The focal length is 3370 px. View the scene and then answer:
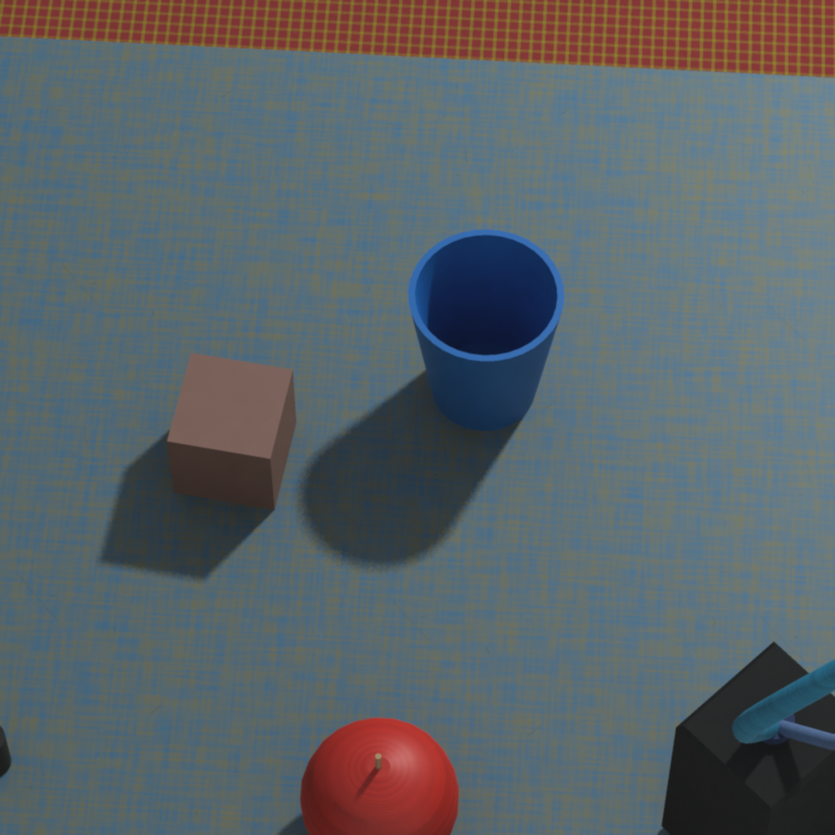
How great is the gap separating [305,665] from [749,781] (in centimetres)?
22.7

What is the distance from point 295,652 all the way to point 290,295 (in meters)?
0.182

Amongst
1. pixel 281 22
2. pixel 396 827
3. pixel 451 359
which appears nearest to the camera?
pixel 396 827

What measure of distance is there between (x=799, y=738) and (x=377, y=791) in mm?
173

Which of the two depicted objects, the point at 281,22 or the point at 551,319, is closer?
the point at 551,319

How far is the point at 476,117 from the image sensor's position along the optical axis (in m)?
1.588

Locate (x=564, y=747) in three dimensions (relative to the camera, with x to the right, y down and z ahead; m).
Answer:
(0.062, 0.140, 1.423)

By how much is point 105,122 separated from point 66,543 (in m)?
0.225

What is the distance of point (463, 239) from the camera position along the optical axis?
146.2 centimetres

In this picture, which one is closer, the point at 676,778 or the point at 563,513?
the point at 676,778

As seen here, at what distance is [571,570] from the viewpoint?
1466 millimetres

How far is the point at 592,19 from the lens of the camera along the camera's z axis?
2722 mm

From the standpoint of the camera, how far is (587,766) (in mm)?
1419

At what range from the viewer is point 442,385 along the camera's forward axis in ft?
4.828

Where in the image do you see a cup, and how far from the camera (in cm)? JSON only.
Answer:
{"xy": [485, 316], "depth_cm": 150.6}

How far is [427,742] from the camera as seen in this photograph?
1.370 metres

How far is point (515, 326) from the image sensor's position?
150.4cm

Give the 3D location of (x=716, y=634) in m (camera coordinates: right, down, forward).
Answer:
(0.129, 0.093, 1.450)
